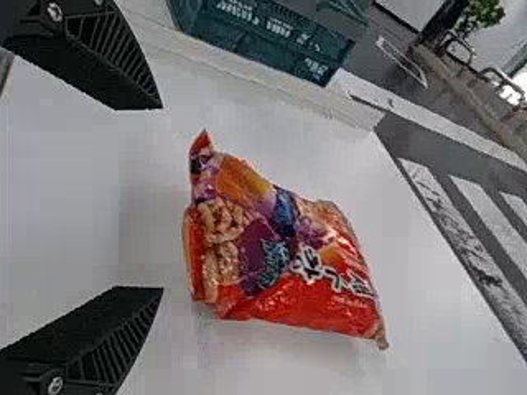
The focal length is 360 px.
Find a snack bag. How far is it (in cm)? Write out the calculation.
Position in the image: (277, 264)
Edges: (186, 210), (380, 318)
Apparent size = √((380 - 186)² + (318 - 210)²) = 222 px
Real size ≈ 18.7 cm
Distance = focal length × real size / apparent size = 360 × 18.7 / 222 = 30.3 cm
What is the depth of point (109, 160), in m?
0.332
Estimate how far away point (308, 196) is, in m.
0.464
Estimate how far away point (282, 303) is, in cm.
27.4
